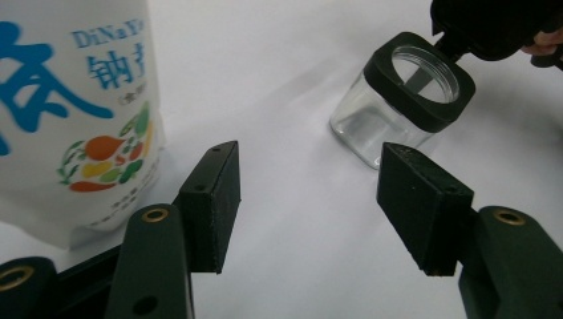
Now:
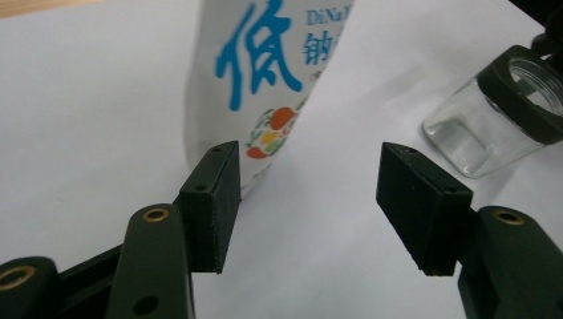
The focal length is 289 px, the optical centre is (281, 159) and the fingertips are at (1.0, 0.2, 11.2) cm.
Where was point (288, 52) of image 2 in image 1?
[69, 80]
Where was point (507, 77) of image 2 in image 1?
[390, 69]
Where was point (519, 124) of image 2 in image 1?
[407, 115]
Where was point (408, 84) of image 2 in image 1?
[318, 78]
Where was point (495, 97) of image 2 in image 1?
[382, 91]
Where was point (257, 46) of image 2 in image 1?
[5, 81]
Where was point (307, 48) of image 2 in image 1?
[95, 72]
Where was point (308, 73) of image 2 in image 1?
[114, 98]
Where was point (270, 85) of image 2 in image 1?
[61, 118]
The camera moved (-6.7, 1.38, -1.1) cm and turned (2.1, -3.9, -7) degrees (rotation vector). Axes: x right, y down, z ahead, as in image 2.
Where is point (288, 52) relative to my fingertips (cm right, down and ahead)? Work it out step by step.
Match in image 1: (69, 80)
Lens distortion: small
Corrected for the turn = (69, 80) rotated by (-2.1, 3.9, 7) degrees = (110, 72)
Shift in x = 110 − 288 = -178 px
Pixels from centre = 110 − 281 = -171 px
Depth = (focal length × move right − pixels from centre × move ahead) / shift = (289 × (-6.7) − (-171) × (-1.1)) / (-178) = (-1936.3 − 188.1) / (-178) = -2124.4 / (-178) = 11.9 cm
Right of the camera = (x − centre x) × depth / focal length = (288 − 281) × 11.9 / 289 = 0.3 cm
Down from the camera = (y − centre y) × depth / focal length = (52 − 159) × 11.9 / 289 = -4.4 cm
Offset = (right, down, depth) − fingertips = (0.3, -4.4, 11.9) − (1.0, 0.2, 11.2) = (-0.7, -4.6, 0.7) cm
Between the fingers? no
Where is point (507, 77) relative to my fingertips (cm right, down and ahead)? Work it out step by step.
Match in image 1: (390, 69)
Lens distortion: small
Corrected for the turn = (390, 69) rotated by (-2.1, 3.9, 7) degrees = (422, 93)
Shift in x = 422 − 507 = -85 px
Pixels from centre = 422 − 281 = 141 px
Depth = (focal length × move right − pixels from centre × move ahead) / shift = (289 × (-6.7) − 141 × (-1.1)) / (-85) = (-1936.3 − (-155.1)) / (-85) = -1781.2 / (-85) = 21.0 cm
Right of the camera ≈ 16.7 cm
Down from the camera ≈ -6.0 cm
Offset = (right, down, depth) − fingertips = (16.7, -6.0, 21.0) − (1.0, 0.2, 11.2) = (15.7, -6.2, 9.8) cm
Between the fingers? no
